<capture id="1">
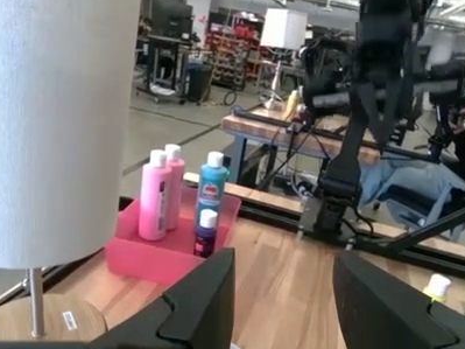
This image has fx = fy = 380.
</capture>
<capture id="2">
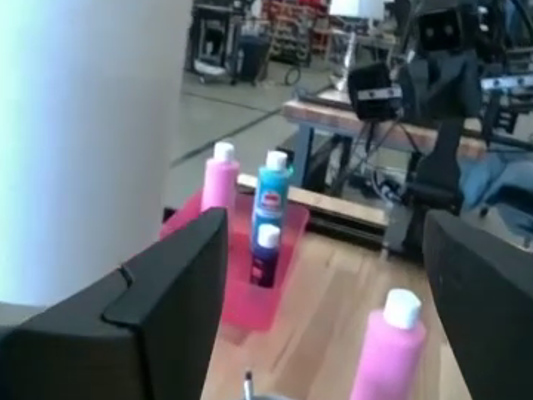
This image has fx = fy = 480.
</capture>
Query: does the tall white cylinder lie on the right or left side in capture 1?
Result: Left
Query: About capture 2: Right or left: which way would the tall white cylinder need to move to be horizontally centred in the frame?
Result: Right
